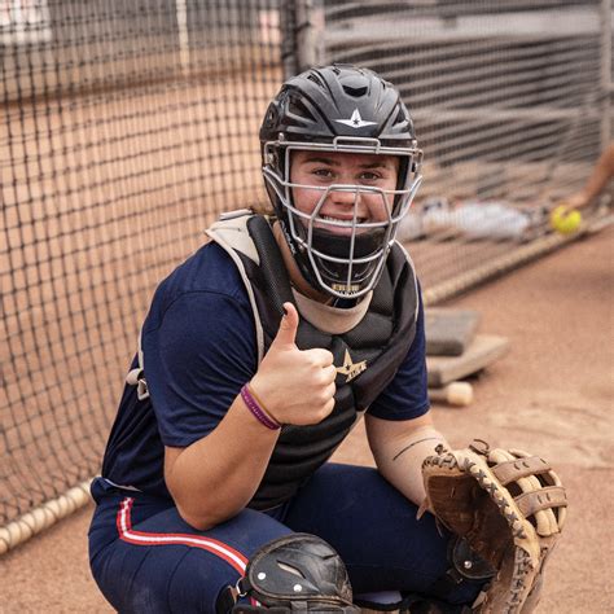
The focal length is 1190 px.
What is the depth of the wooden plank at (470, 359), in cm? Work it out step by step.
Edges: (427, 376), (509, 340)
Actual size ≈ 38.5 cm
Apparent size = √((509 − 427)² + (376 − 340)²) = 90 px
Depth = focal length × actual size ÷ apparent size = 1190 × 38.5 ÷ 90 = 509.1 cm
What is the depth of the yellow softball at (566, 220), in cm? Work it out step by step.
Edges: (549, 220), (582, 220)
Actual size ≈ 19.5 cm
Apparent size = 582 − 549 = 33 px
Depth = focal length × actual size ÷ apparent size = 1190 × 19.5 ÷ 33 = 703.2 cm
